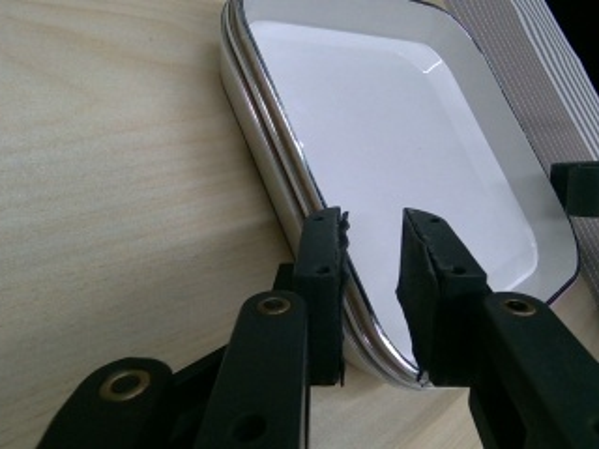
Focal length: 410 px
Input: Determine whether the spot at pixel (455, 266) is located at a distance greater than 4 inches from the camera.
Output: No.
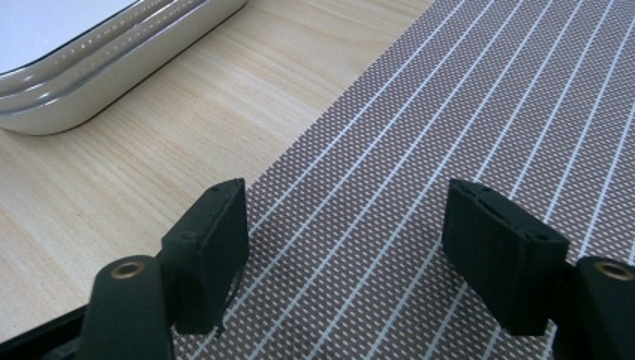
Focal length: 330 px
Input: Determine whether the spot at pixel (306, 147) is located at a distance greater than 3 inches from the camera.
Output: Yes.
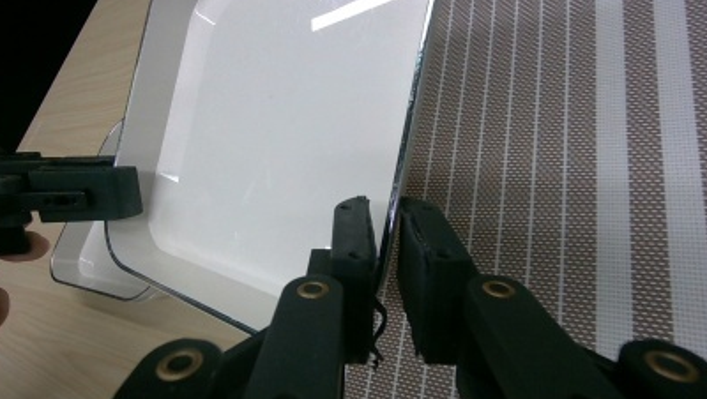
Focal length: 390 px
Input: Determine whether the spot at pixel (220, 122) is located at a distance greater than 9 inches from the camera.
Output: No.
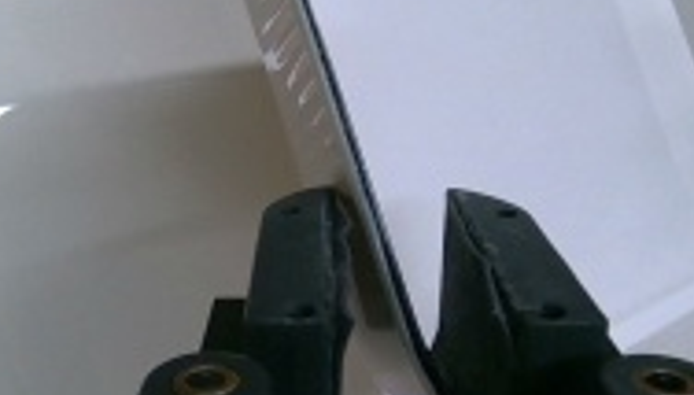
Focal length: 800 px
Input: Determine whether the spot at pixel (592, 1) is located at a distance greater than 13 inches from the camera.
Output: No.
